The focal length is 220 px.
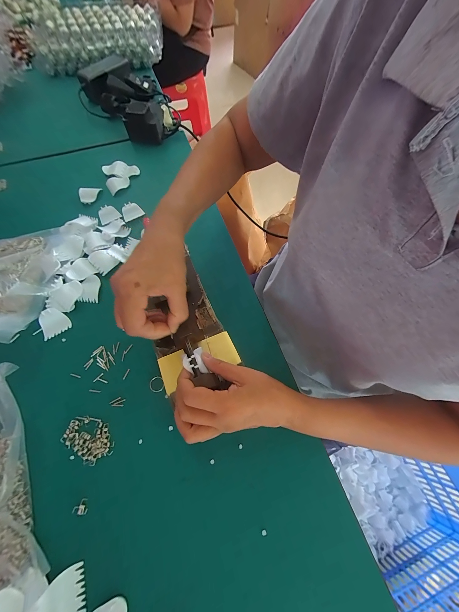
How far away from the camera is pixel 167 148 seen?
513 mm

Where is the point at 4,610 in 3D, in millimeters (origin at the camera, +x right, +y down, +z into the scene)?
(-214, 290, 213)

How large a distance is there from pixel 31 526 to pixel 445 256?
47.1 centimetres

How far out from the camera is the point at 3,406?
26.2 centimetres

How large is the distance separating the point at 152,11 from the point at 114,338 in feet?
3.324

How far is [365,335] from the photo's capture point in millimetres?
215

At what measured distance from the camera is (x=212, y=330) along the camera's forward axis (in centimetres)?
33.7

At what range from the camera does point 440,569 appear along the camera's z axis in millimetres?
607

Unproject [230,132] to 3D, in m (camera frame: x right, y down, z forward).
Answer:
(0.002, -0.241, 0.310)

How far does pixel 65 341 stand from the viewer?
33.6 cm

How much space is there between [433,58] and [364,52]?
0.070 m

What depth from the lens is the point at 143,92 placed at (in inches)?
21.79

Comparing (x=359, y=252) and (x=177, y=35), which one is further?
(x=177, y=35)

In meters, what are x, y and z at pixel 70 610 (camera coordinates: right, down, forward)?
(-0.160, 0.307, 0.225)

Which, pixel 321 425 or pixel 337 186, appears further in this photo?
pixel 321 425

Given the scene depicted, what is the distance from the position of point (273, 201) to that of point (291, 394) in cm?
62.2

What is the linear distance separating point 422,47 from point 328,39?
0.320ft

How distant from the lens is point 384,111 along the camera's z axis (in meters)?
0.162

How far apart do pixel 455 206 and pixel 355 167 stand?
82 mm

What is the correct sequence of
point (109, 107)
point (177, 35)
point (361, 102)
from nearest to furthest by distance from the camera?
point (361, 102) < point (109, 107) < point (177, 35)

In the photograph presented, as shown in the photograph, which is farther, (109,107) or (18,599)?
(109,107)

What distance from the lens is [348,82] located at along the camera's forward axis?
0.613 feet

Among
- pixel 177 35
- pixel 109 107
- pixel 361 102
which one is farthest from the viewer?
pixel 177 35
